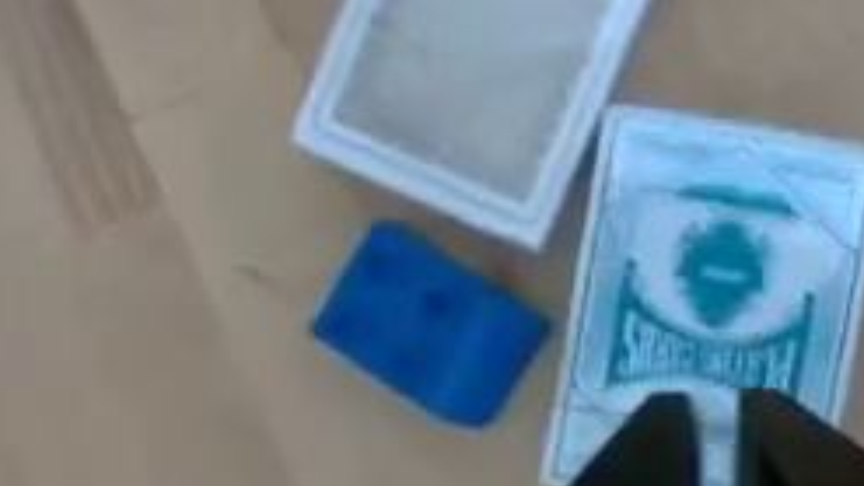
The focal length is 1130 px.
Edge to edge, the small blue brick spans 0.03 metres.
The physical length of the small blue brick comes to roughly 0.05 metres.
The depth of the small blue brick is 0.26 metres.
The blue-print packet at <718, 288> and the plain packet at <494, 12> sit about 0.08 metres from each other.
